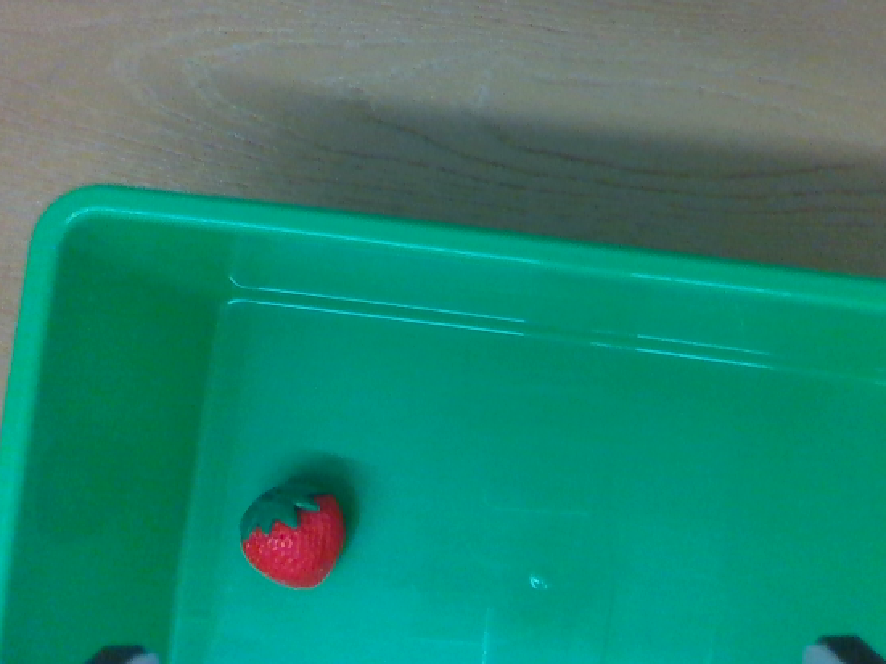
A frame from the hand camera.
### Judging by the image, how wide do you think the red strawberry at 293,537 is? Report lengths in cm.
4.6

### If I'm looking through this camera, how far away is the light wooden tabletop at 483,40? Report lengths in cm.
48.3

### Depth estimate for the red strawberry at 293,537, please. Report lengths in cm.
43.2

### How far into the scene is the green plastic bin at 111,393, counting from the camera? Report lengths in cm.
40.2

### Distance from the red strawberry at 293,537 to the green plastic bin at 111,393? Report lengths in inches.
3.9

